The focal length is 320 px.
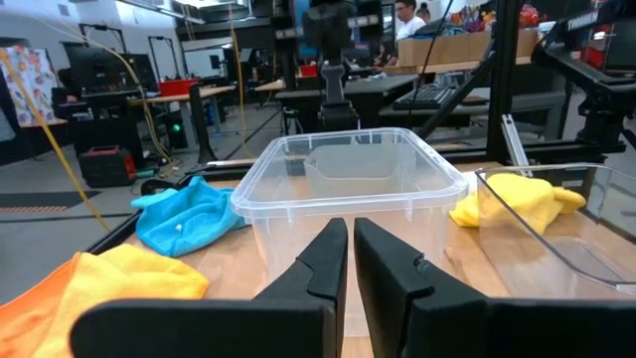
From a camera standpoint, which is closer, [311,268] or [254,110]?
[311,268]

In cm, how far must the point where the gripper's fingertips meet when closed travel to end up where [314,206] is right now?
11.9

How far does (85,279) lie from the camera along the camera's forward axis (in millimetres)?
351

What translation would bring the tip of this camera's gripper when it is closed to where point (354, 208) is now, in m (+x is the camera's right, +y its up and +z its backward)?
(0.014, 0.000, -0.119)

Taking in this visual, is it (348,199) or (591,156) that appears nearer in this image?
(348,199)

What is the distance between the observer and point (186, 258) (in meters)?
0.458

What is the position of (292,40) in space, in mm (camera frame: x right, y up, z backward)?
(-48, 242, -548)

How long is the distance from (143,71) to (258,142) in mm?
1868

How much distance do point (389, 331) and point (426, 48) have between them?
2.448 meters

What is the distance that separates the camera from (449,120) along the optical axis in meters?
1.044

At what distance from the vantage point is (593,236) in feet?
1.361

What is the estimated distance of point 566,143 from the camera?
74.9 cm

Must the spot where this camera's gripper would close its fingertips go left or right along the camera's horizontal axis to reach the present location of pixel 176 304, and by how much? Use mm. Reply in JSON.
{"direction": "left", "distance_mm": 26}

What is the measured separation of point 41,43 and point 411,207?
6.368m

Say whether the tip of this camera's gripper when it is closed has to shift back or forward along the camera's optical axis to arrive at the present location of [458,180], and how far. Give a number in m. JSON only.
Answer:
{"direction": "forward", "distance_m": 0.133}

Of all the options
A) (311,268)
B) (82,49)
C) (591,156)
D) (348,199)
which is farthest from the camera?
(82,49)

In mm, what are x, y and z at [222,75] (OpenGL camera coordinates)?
(-1637, 1776, -5337)

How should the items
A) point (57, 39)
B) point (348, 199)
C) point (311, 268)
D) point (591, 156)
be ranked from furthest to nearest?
point (57, 39), point (591, 156), point (348, 199), point (311, 268)

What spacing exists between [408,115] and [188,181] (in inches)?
28.03

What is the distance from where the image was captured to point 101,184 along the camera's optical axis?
11.977ft

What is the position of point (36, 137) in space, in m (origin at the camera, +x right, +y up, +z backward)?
(-4.598, 0.716, -5.154)

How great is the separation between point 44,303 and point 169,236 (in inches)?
6.91

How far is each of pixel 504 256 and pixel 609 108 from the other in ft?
1.960

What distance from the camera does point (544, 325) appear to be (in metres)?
0.034

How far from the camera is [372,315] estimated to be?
86 mm

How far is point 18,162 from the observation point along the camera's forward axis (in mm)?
5119

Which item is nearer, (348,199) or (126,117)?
(348,199)
